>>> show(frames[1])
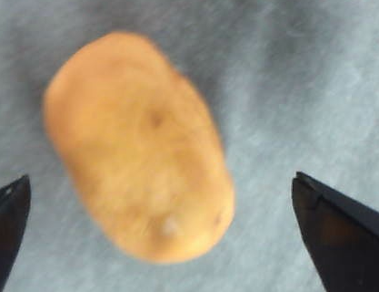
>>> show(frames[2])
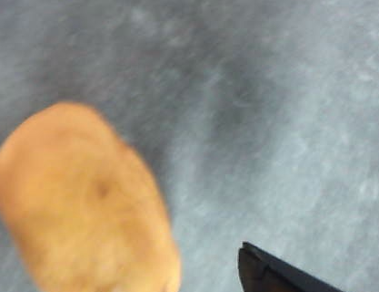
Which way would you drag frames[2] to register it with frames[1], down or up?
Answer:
Up
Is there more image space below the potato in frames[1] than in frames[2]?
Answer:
Yes
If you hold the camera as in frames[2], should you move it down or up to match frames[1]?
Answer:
Down
